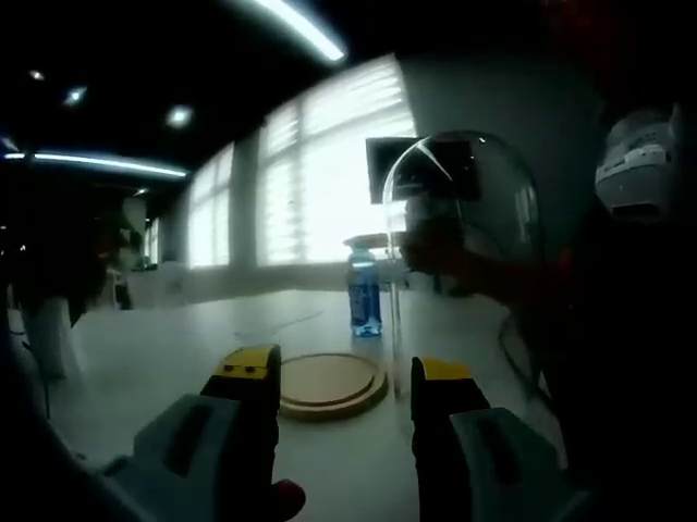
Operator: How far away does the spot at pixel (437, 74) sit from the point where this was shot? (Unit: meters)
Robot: The spot at pixel (437, 74) has a depth from the camera of 1.315 meters.
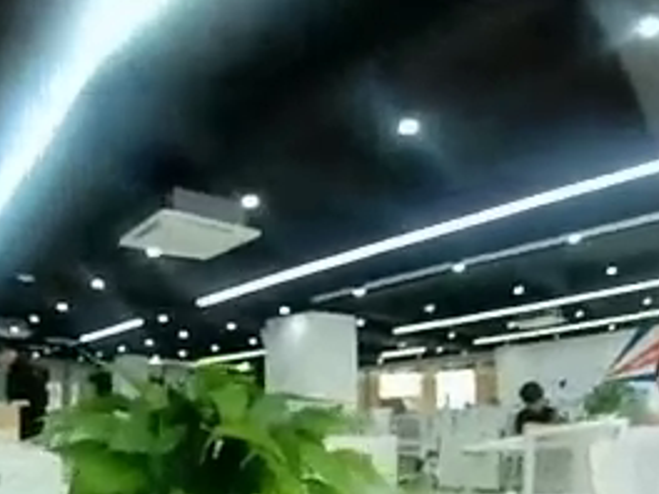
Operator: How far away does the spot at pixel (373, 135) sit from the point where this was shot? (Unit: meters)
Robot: The spot at pixel (373, 135) has a depth from the camera of 3.366 meters.
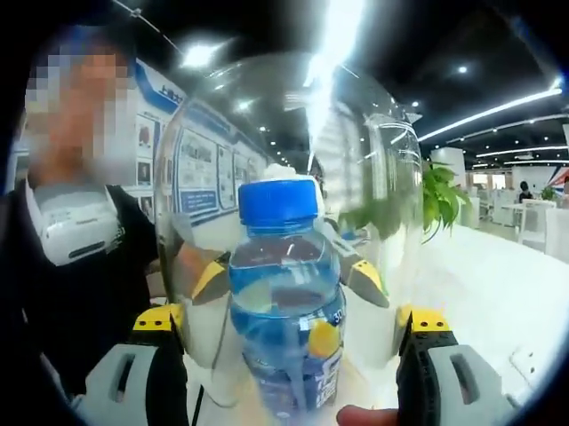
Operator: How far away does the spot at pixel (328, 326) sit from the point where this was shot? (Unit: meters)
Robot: The spot at pixel (328, 326) has a depth from the camera of 0.079 meters.
